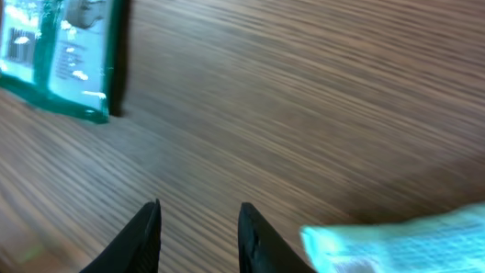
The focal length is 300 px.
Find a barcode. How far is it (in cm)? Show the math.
Pixel: (23, 39)
Edge pixels: (18, 63), (24, 30)
Span in pixels = √((24 − 18)² + (63 − 30)²) = 34 px
Actual span ≈ 3.0 cm
Distance = focal length × actual span ÷ span in pixels = 300 × 3.0 ÷ 34 = 26.5 cm
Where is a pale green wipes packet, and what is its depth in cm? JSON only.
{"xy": [444, 244], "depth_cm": 13.1}
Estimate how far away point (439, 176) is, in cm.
15.4
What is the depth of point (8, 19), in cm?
27.0
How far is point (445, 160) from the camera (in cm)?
15.2
